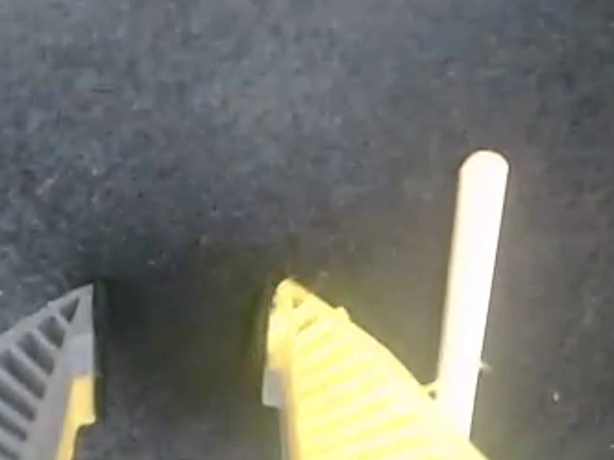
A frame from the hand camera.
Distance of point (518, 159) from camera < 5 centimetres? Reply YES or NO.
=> NO
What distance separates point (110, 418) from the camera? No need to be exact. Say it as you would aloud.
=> twelve centimetres
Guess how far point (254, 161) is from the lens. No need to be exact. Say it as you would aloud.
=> ten centimetres
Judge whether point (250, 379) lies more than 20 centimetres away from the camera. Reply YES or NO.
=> NO
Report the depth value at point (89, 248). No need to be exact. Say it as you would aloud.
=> eleven centimetres
